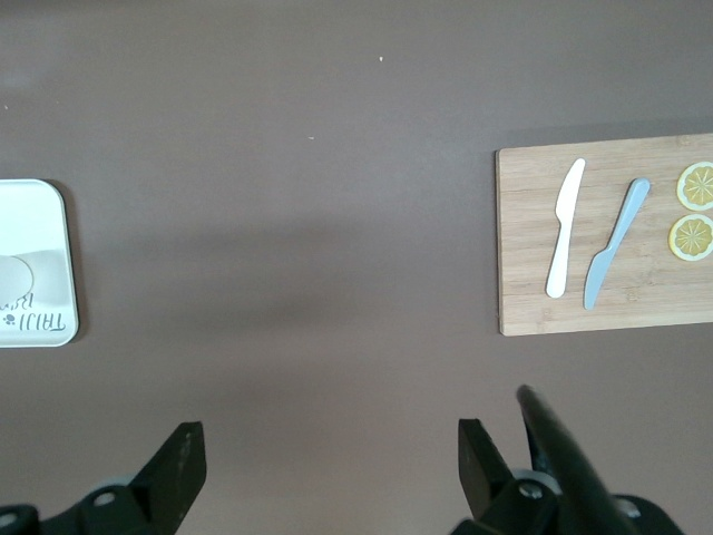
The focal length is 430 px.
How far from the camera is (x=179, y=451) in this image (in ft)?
0.423

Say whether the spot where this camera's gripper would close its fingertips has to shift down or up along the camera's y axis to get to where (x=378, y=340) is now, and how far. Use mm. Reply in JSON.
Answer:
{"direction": "down", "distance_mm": 35}

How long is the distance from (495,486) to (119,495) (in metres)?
0.095

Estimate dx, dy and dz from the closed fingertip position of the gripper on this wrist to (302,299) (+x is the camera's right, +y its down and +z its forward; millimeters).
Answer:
(-64, -20, 405)

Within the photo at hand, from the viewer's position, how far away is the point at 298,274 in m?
0.564

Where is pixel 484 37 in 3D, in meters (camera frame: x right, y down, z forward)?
(0.150, -0.279, 0.514)

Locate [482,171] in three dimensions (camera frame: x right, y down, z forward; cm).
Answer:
(15.5, -12.3, 54.0)

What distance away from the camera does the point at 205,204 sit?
551 millimetres

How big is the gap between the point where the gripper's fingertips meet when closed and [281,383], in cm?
44.6

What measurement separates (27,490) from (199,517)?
251 mm

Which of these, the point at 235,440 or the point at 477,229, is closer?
the point at 477,229

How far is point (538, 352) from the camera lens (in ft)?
1.891

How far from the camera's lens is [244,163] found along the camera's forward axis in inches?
21.33

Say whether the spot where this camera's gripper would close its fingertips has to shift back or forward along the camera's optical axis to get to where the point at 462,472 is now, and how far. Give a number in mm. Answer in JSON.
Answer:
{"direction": "back", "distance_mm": 24}

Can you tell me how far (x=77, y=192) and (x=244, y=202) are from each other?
0.711ft

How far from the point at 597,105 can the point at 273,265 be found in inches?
17.78

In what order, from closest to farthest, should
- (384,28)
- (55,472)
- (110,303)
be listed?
(384,28)
(110,303)
(55,472)

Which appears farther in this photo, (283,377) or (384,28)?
(283,377)

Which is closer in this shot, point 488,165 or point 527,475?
point 527,475

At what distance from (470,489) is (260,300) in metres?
0.469

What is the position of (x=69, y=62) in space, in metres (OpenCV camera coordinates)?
(-0.355, -0.253, 0.524)

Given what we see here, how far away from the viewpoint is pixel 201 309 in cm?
57.3

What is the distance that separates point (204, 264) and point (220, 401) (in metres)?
0.192

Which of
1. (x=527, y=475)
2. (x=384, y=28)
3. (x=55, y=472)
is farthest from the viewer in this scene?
(x=55, y=472)

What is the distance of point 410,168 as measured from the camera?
1.774 feet

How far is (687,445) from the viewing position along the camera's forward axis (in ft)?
1.951

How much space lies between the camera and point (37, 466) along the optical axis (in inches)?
24.13
